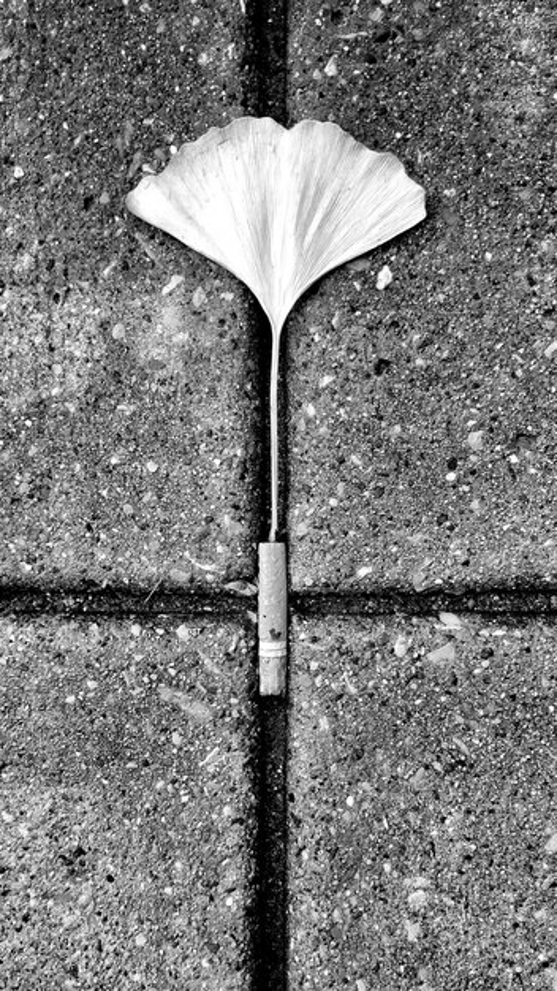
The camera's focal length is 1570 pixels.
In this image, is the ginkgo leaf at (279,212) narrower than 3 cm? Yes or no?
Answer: no
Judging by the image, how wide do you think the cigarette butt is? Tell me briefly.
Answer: Looks like 0.7 cm.
